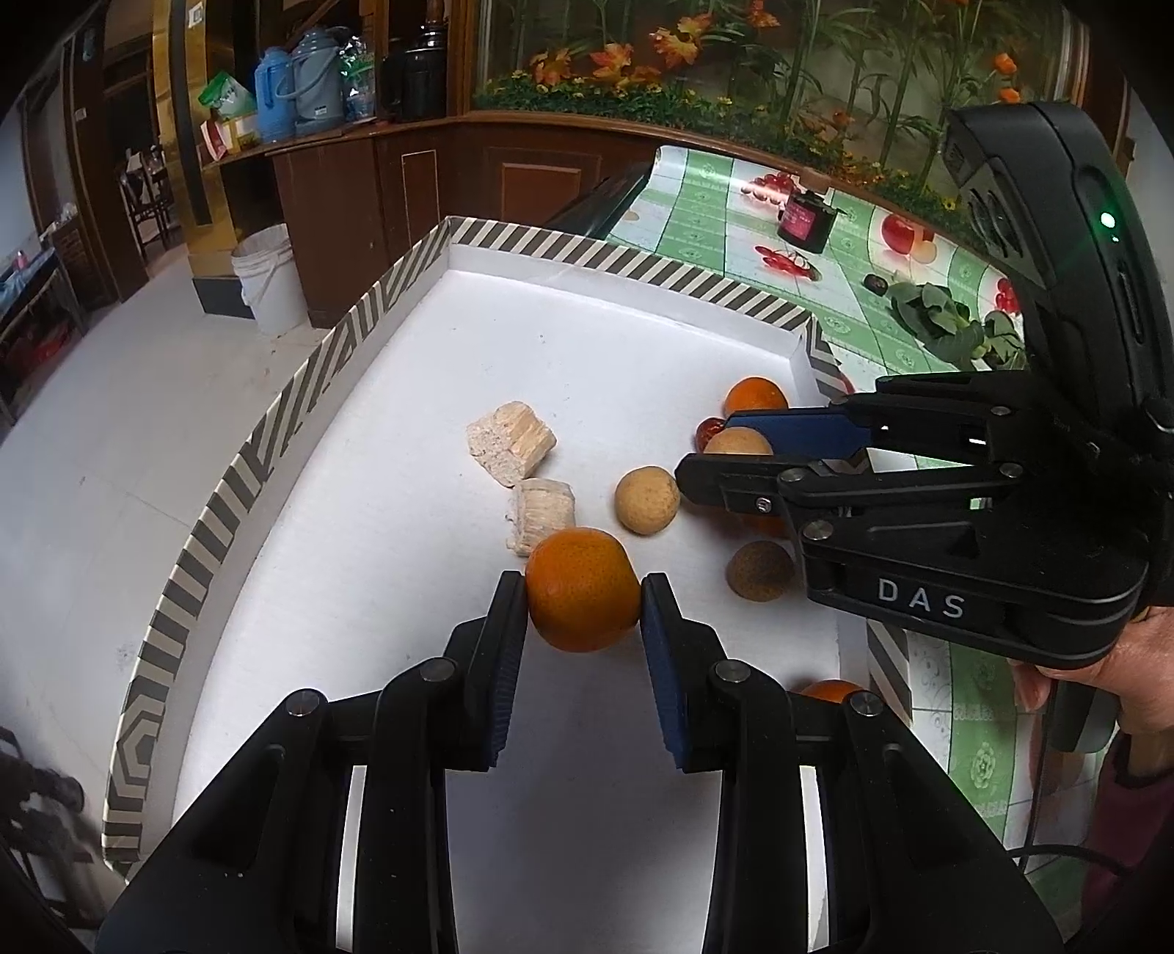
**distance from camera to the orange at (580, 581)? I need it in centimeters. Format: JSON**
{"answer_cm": 10.9}

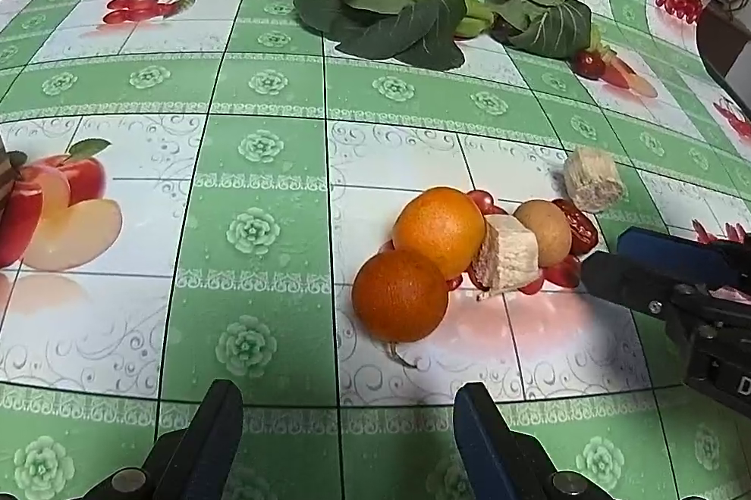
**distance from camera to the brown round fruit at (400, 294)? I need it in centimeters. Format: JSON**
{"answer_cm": 14.0}

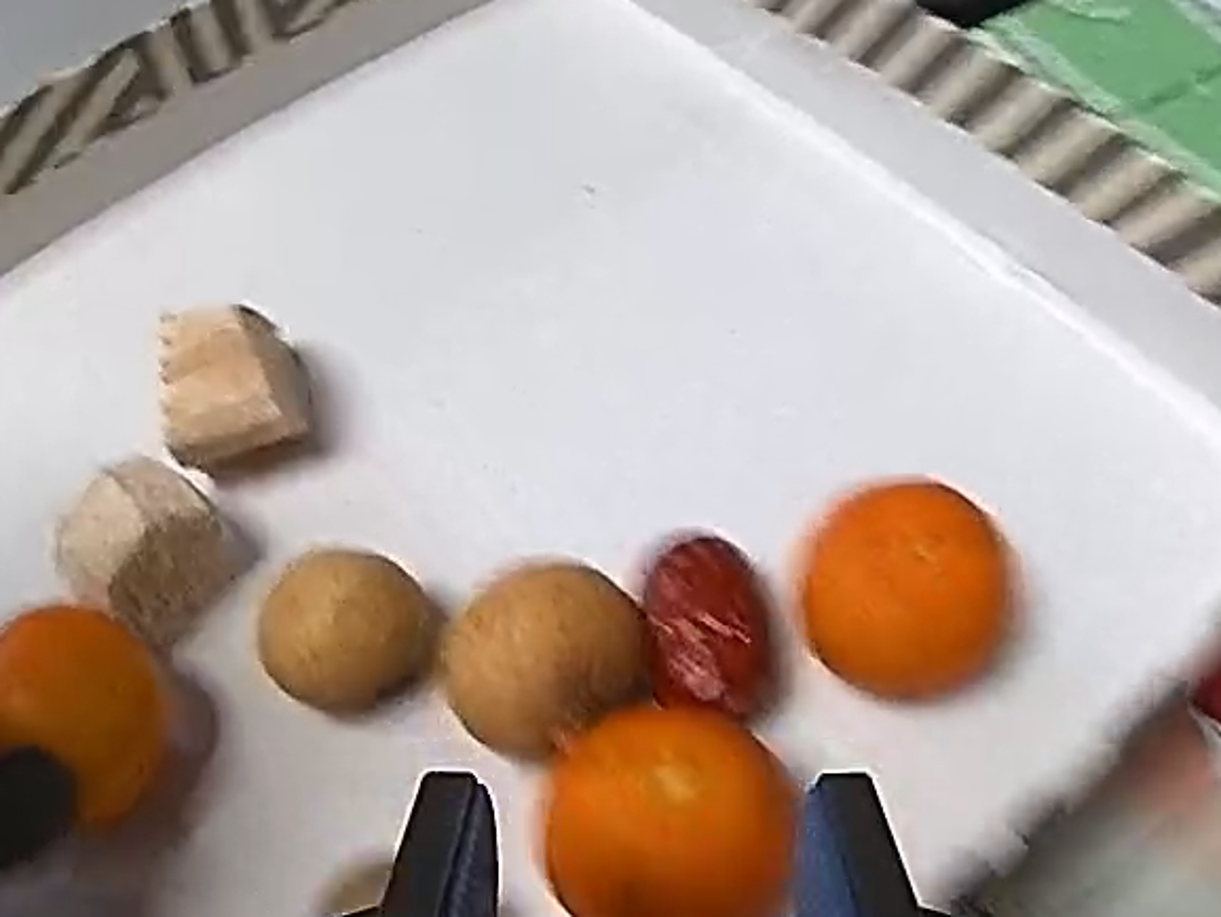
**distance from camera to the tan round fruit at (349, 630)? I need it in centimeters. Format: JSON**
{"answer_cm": 17.9}

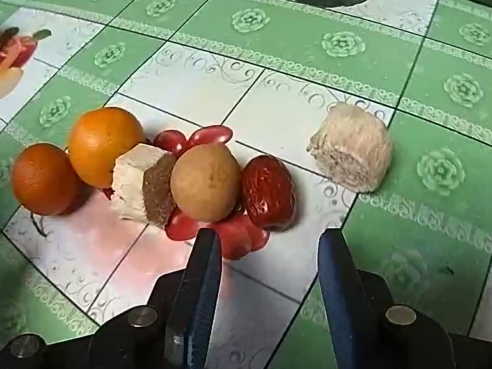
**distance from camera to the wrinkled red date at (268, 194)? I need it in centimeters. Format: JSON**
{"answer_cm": 13.4}

